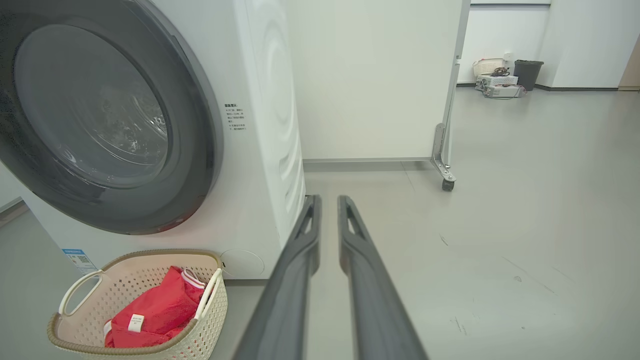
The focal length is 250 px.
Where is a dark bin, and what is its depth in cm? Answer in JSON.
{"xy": [527, 68], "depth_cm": 257.1}
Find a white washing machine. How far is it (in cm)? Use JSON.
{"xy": [150, 154], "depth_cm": 51.5}
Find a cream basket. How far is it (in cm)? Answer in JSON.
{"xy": [134, 273], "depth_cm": 58.9}
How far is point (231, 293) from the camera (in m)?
0.654
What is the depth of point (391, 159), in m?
1.138
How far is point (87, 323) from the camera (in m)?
0.490
